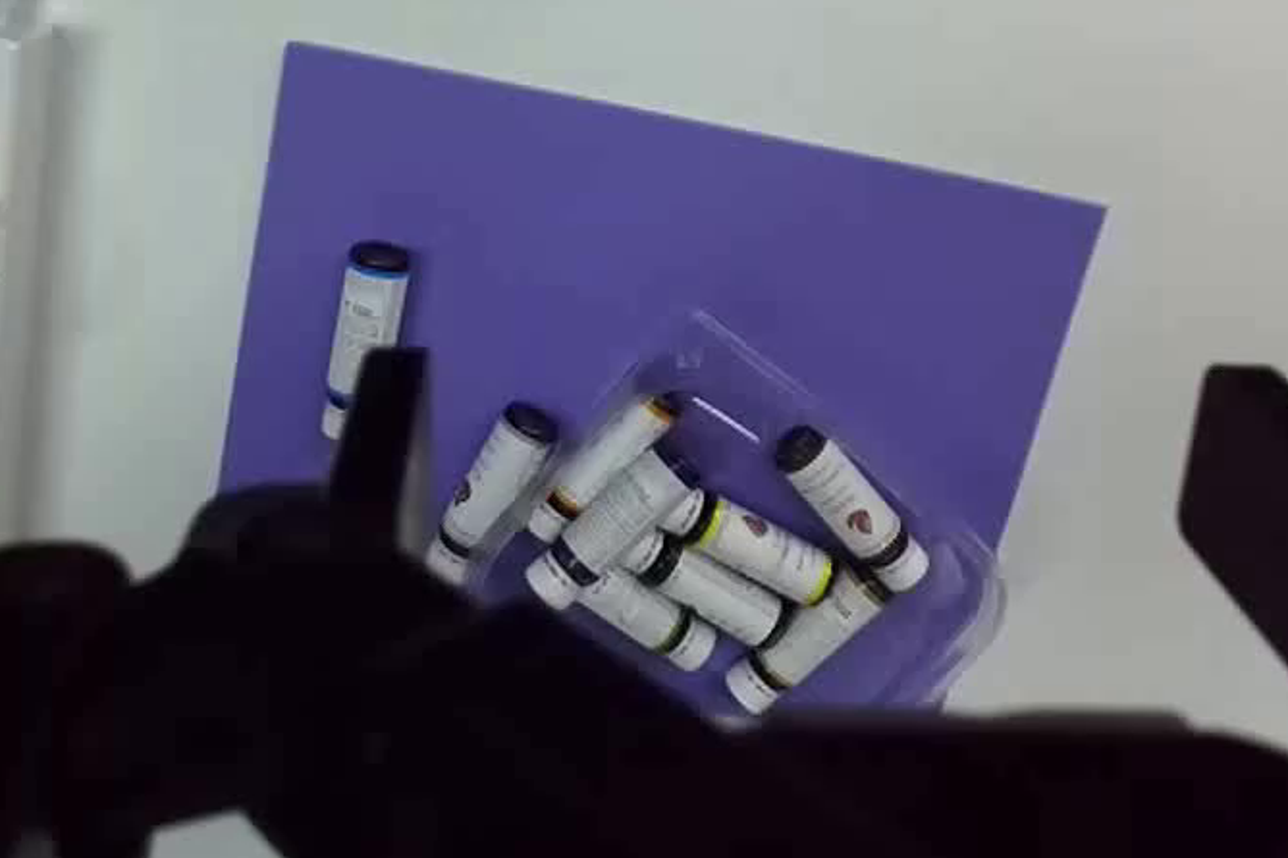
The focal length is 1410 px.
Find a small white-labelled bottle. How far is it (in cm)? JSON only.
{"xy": [816, 463], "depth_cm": 56.2}
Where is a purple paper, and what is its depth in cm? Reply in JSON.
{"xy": [592, 216], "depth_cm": 55.3}
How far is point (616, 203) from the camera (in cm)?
55.2
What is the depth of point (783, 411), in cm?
58.0
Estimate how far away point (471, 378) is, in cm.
57.3
